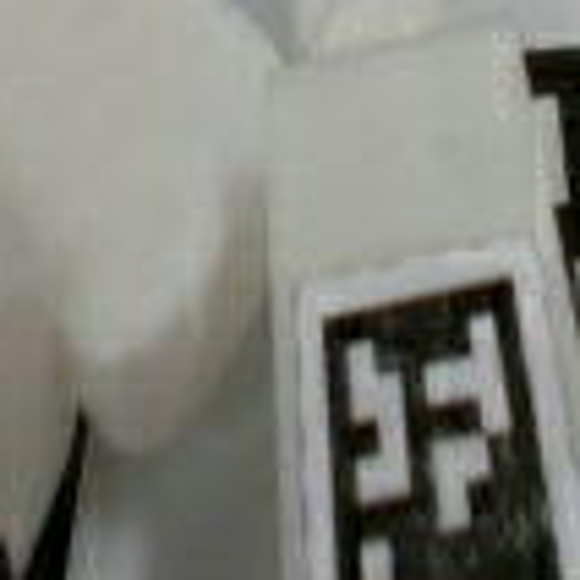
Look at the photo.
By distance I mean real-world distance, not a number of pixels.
For the log: distance between the spot at (336, 145) and the spot at (292, 571)?
=> 2.9cm
For the log: distance between the spot at (243, 352) and the spot at (270, 341)?
=> 0.4cm
For the log: distance between the spot at (183, 95) and the spot at (73, 95)?
=> 1.5cm
Looking at this photo, is the spot at (292, 571) or the spot at (73, 95) farther from where the picture was taken?
=> the spot at (73, 95)
Need depth of the spot at (440, 467) from the camera.
=> 8.1cm
